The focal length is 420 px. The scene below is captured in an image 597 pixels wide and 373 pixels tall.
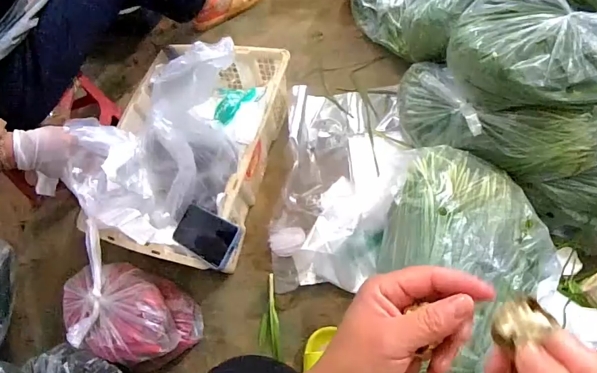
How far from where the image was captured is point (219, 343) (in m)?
0.750

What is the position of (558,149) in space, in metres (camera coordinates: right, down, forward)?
(0.435, -0.068, 0.602)

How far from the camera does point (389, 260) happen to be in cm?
66.8

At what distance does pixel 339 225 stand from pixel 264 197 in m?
0.203

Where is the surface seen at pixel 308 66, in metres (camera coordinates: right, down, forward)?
(0.015, -0.298, 1.020)

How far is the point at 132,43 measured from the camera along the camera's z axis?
1178mm

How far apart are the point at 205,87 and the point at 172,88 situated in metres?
0.113

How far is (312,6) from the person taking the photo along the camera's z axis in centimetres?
112.8

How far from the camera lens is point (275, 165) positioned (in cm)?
89.6

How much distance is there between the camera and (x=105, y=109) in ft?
3.389

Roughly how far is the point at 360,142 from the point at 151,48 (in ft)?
2.531

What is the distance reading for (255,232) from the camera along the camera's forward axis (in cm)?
83.3

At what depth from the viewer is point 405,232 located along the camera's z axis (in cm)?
64.3

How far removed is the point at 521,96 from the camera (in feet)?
1.982

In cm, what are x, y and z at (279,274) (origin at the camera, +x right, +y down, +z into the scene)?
(-4.2, 16.7, 79.4)

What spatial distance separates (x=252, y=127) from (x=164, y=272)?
0.333 meters

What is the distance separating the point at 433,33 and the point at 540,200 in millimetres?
386
